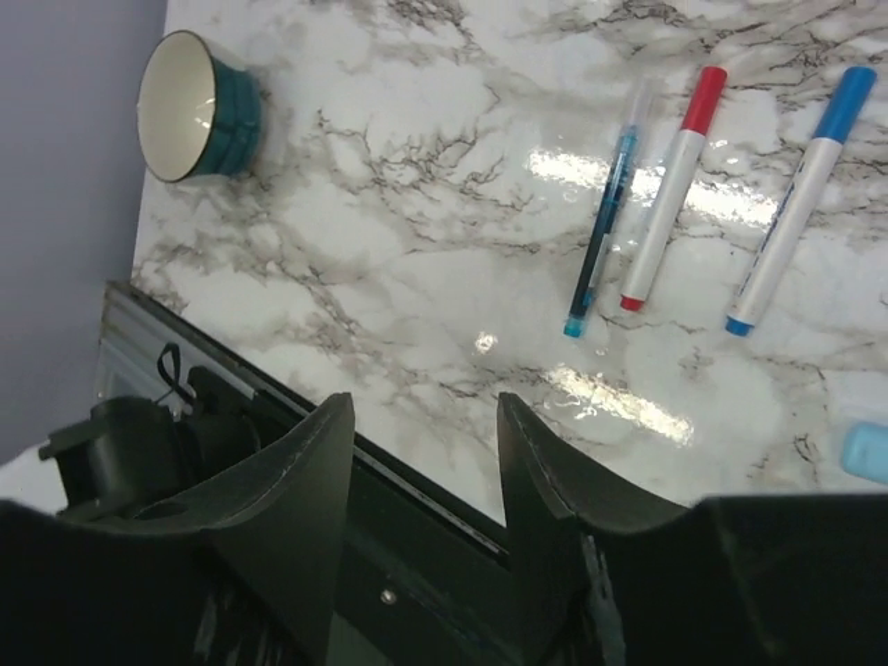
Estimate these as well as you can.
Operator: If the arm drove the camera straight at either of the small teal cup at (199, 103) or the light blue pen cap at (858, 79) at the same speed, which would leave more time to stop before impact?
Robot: the small teal cup
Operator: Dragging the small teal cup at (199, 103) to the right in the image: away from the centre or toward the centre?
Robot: toward the centre
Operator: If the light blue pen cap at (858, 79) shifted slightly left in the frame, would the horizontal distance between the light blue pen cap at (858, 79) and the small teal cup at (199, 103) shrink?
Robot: yes
